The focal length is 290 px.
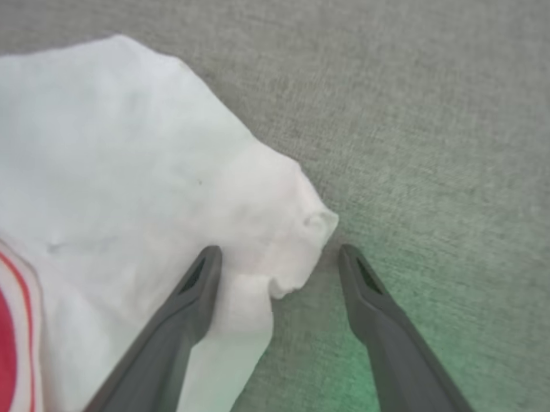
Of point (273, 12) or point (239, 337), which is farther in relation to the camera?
point (273, 12)

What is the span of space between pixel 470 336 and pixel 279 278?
0.069 m

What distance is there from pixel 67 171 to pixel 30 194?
1.5cm

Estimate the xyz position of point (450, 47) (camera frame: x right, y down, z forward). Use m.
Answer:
(0.071, -0.064, 0.116)

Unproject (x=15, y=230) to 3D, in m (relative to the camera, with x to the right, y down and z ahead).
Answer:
(-0.090, 0.008, 0.097)

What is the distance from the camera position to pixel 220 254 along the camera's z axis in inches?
3.86

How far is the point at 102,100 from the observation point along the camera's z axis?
0.103 m

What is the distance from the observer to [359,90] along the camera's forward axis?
0.112 metres

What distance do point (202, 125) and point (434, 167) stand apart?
8.5 centimetres

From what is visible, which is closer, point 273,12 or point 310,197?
point 310,197

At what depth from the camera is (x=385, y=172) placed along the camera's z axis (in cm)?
10.7

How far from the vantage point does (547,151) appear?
0.109m

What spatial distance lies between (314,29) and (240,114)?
0.048 meters

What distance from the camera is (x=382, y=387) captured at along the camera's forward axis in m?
0.069

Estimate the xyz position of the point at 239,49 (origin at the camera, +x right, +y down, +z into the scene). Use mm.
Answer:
(-14, -62, 115)

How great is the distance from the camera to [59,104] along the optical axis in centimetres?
10.4

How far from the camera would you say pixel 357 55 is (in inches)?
4.52

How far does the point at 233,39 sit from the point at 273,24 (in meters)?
0.018

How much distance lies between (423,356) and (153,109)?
108 millimetres

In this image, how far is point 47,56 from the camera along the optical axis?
0.108 m
